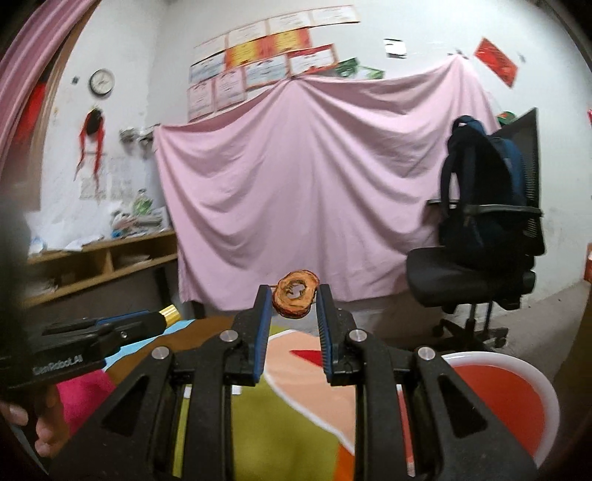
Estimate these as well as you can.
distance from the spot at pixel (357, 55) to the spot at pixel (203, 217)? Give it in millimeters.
1211 millimeters.
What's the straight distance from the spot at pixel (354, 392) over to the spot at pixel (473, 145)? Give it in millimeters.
641 millimeters.
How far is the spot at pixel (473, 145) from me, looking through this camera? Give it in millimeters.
435 millimeters.
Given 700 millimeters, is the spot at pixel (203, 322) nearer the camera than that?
Yep.
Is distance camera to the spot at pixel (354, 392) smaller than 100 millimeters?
Nope.
